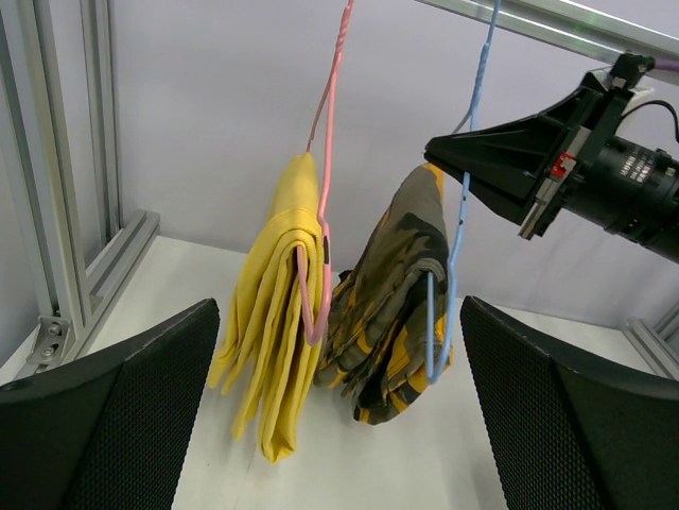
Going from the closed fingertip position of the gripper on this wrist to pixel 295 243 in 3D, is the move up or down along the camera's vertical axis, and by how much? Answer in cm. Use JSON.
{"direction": "up", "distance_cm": 2.9}

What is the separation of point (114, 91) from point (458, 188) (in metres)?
0.587

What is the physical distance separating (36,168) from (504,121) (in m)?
0.635

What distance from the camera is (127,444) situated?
0.088m

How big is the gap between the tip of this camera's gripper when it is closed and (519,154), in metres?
0.209

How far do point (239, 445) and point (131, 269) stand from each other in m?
0.346

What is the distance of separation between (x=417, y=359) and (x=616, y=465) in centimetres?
30.0

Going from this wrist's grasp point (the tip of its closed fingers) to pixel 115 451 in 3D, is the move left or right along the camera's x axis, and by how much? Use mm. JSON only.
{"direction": "left", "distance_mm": 44}

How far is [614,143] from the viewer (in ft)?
0.865

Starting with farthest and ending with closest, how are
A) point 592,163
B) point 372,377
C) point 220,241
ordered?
1. point 220,241
2. point 372,377
3. point 592,163

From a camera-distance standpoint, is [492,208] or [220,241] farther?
[220,241]

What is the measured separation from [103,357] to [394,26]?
62.1cm

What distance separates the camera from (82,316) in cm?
52.9

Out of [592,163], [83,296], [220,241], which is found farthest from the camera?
[220,241]

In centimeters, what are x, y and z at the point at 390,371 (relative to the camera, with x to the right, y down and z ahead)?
(4.7, 11.1, 40.7)

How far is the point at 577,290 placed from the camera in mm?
878

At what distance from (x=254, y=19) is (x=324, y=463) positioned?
0.604 meters

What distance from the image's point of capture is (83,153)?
63.6 centimetres

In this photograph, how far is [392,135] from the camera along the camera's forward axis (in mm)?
681

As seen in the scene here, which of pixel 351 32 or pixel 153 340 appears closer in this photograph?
pixel 153 340

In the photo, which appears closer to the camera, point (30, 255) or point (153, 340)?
point (153, 340)

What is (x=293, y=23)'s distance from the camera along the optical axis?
589 mm

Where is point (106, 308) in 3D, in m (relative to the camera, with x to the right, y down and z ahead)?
(-0.341, 0.072, 0.593)

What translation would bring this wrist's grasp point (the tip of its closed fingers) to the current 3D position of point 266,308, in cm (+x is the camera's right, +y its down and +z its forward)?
(-6.4, 2.6, 20.8)

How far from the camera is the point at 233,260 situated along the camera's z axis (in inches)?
30.20

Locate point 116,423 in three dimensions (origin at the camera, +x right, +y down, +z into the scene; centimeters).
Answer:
(-4.6, 3.3, 8.3)

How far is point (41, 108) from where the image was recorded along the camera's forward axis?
36.0cm
